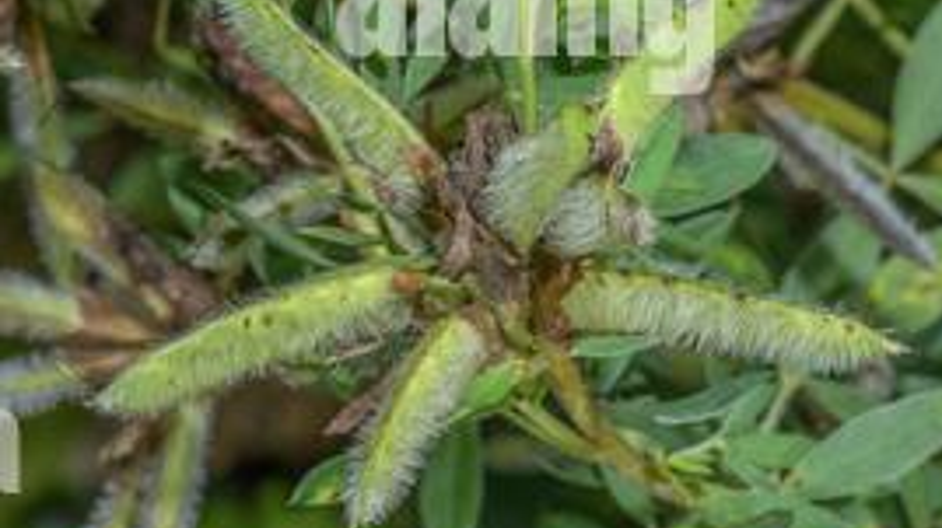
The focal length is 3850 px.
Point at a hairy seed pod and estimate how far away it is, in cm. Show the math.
Pixel: (723, 323)
Edges: (569, 295), (898, 351)
Apparent size = √((898 - 569)² + (351 - 295)²) = 334 px
Real size ≈ 3.0 cm
Depth = focal length · real size / apparent size = 3850 · 3.0 / 334 = 34.6 cm
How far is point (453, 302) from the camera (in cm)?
35.4
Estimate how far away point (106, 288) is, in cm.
40.6
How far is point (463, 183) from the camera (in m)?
0.351
